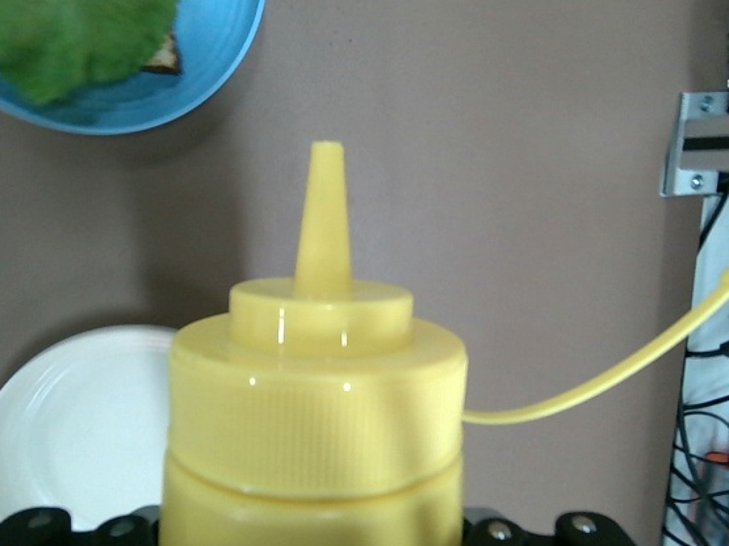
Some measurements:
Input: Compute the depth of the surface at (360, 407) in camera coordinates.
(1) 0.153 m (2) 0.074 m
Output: 2
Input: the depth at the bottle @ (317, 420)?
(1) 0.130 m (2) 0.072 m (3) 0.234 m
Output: 2
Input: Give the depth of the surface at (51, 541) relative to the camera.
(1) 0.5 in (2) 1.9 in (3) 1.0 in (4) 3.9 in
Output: 4
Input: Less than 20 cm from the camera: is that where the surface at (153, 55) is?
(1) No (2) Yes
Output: 1
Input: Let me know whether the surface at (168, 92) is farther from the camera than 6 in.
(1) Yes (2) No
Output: 1
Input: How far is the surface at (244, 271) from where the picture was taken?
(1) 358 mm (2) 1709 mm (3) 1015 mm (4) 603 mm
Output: 1
